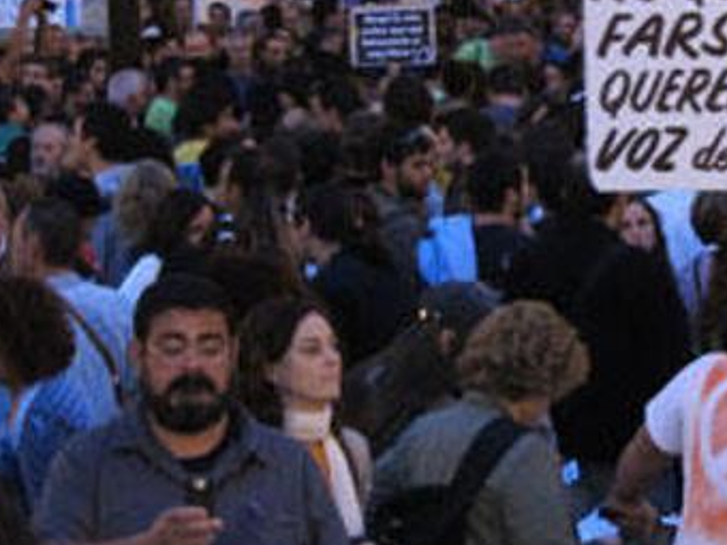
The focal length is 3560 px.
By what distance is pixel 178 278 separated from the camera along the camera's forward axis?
726 cm

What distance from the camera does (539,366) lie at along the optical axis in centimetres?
780

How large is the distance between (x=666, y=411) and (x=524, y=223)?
179 inches

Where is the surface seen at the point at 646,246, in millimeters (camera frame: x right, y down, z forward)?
(871, -79, 10929)

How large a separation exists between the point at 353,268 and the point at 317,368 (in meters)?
2.86

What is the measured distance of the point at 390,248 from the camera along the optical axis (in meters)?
11.4

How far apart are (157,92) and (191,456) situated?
12.4 meters

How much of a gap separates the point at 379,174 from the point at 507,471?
4936 millimetres

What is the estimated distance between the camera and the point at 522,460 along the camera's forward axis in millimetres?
7699

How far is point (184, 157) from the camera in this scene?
14.9 metres

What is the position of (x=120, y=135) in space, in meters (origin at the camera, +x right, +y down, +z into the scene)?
(-0.91, -0.51, 13.39)

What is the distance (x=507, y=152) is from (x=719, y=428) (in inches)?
175

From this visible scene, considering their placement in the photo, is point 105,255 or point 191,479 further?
point 105,255

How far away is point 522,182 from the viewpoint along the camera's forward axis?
456 inches

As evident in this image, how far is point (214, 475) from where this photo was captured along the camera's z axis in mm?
6893

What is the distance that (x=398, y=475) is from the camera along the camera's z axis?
777 cm

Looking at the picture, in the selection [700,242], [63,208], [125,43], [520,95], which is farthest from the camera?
[125,43]

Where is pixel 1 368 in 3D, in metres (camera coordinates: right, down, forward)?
(-0.85, 0.22, 8.39)

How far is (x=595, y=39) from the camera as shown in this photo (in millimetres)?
8276

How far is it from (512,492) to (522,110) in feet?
28.9

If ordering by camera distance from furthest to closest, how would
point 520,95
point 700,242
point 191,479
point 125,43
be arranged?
point 125,43
point 520,95
point 700,242
point 191,479

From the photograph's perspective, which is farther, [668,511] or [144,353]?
[668,511]

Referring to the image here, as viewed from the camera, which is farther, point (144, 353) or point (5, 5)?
point (5, 5)
